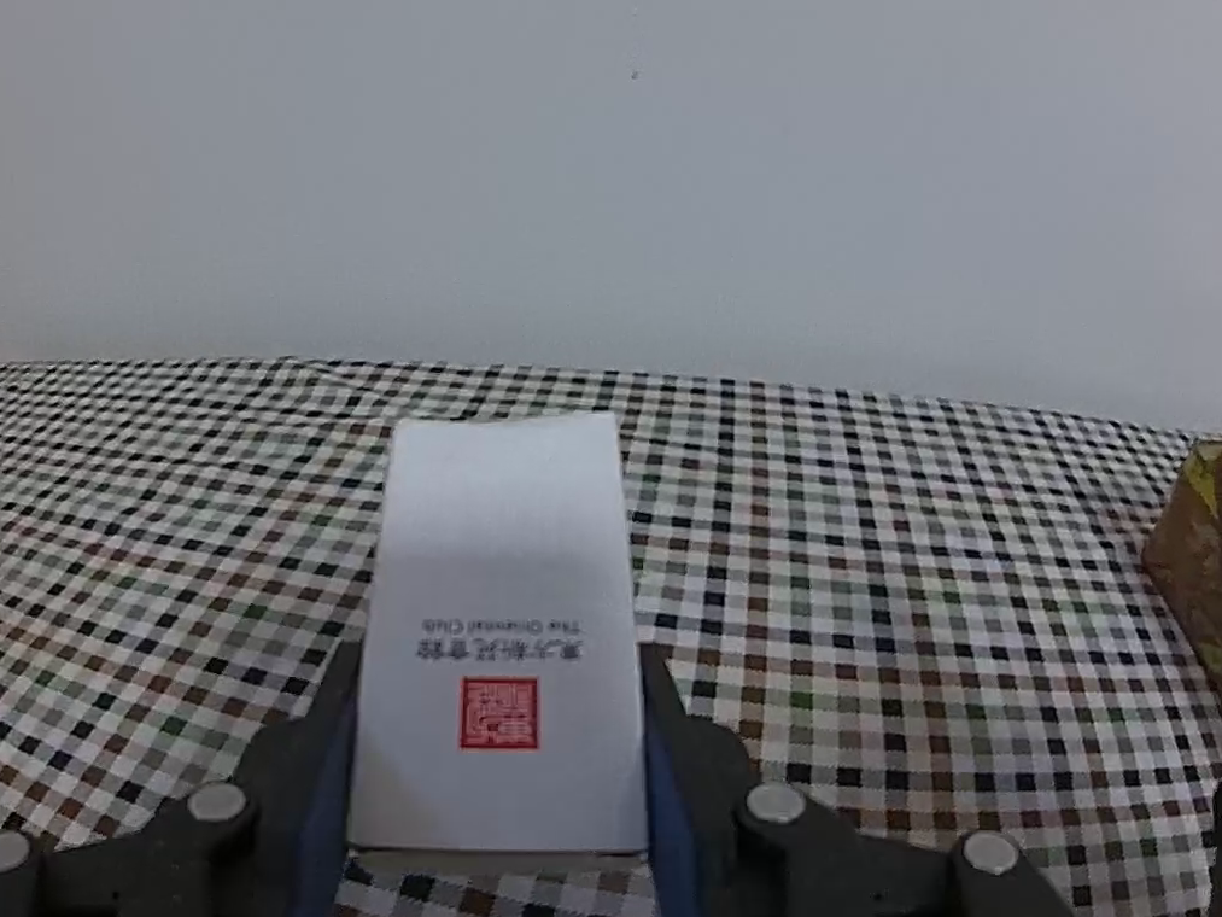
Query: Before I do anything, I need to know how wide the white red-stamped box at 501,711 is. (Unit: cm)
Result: 4.2 cm
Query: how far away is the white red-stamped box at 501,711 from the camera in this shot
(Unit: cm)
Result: Depth: 10.5 cm.
